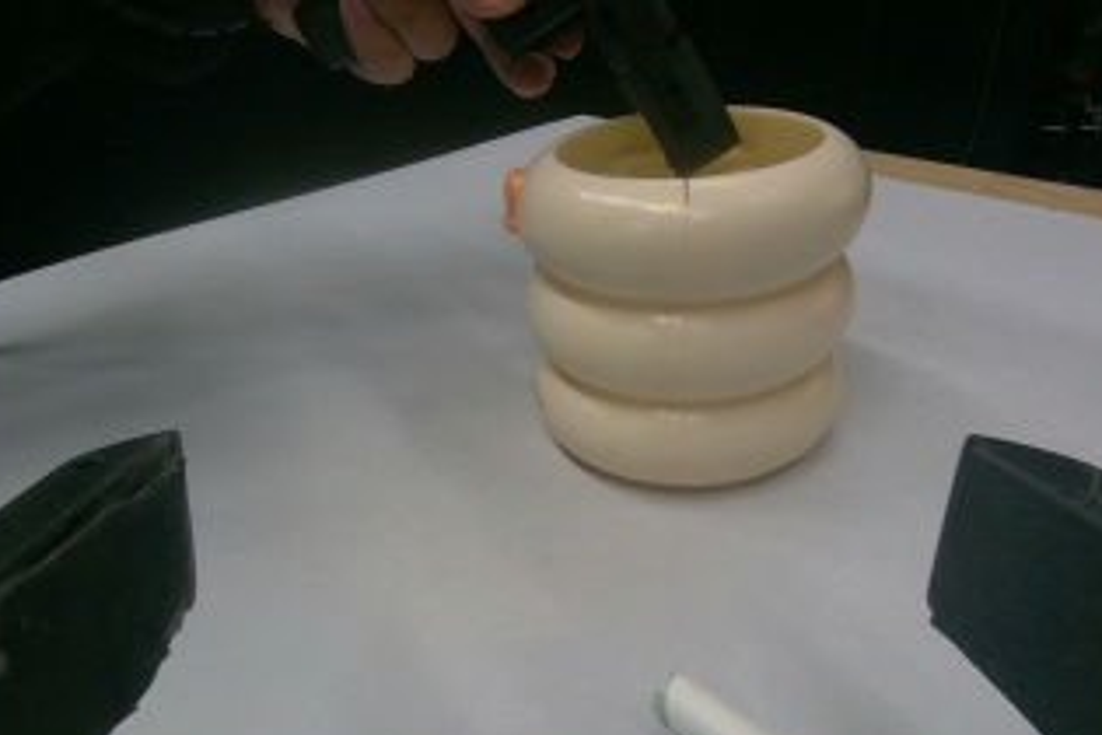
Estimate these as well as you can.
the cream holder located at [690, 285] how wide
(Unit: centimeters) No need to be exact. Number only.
9
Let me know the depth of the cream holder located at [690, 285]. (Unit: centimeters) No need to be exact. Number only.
20
